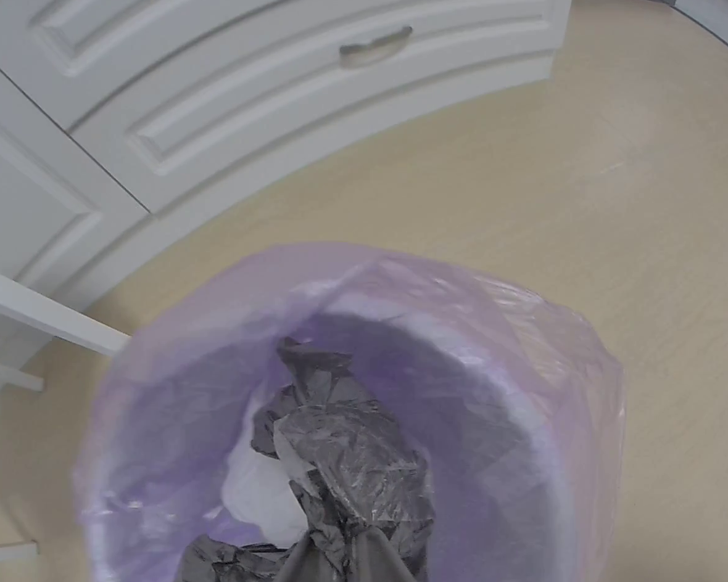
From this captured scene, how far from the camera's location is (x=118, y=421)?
0.396ft

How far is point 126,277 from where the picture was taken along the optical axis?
503 mm

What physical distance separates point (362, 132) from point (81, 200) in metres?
0.45

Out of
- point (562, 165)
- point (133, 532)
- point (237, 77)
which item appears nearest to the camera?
point (133, 532)

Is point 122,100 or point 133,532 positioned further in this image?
point 122,100

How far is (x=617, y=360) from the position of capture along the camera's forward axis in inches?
12.79

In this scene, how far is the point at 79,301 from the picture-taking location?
1.541 feet

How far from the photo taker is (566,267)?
393 millimetres

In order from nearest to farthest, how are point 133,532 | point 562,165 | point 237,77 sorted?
1. point 133,532
2. point 237,77
3. point 562,165

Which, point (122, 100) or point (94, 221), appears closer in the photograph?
point (122, 100)

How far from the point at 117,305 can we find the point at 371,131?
1.779 ft

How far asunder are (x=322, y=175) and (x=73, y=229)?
15.70 inches

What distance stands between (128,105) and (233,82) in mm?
132

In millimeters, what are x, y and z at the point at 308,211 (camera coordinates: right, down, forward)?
(-84, -124, 493)

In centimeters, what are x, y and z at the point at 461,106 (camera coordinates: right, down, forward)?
(18.0, -34.4, 56.0)

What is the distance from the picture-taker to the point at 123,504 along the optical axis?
0.383 feet

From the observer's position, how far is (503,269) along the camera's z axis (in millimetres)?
403

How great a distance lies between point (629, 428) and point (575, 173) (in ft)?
1.26

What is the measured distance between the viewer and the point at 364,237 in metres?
0.46

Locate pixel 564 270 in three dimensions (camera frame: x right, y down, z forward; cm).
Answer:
(26.4, -3.5, 39.1)

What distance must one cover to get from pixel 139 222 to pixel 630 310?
71.9cm

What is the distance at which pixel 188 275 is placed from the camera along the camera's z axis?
479 mm

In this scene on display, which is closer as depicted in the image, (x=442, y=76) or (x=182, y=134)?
(x=182, y=134)
